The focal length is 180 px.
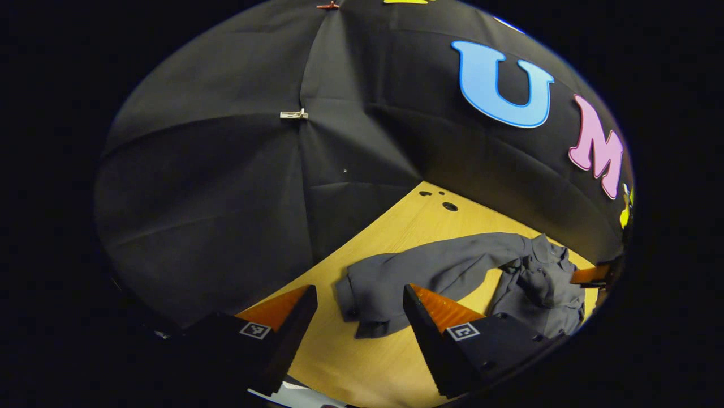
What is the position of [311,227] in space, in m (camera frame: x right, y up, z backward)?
(-0.189, -0.080, -0.668)

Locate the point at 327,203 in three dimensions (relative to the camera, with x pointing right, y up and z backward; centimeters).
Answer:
(-12.4, 2.2, -65.3)

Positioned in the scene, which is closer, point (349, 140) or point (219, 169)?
point (219, 169)

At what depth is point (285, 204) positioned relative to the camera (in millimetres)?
567

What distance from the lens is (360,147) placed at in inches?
23.18

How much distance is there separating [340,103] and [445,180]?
1.582 ft

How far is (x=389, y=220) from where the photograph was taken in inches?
17.25

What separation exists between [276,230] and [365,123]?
1.708 ft

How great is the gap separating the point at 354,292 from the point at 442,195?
500mm

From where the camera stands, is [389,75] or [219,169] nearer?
[219,169]

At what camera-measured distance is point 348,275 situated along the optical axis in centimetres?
26.6

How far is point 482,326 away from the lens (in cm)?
6.1

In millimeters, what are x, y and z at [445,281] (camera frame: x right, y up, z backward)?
(146, -143, -265)

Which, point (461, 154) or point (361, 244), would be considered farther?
point (461, 154)

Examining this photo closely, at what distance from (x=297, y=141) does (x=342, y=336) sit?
572 mm

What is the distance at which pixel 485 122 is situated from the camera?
38.2 centimetres

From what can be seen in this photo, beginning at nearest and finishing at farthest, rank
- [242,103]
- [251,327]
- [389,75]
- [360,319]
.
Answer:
[251,327]
[360,319]
[242,103]
[389,75]

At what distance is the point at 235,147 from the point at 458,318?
56.5 cm

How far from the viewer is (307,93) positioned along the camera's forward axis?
0.45 m

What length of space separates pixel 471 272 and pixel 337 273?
0.24 meters

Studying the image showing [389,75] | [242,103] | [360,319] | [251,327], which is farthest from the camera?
[389,75]

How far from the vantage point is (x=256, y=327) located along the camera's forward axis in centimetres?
6.4

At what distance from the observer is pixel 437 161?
57.3 cm
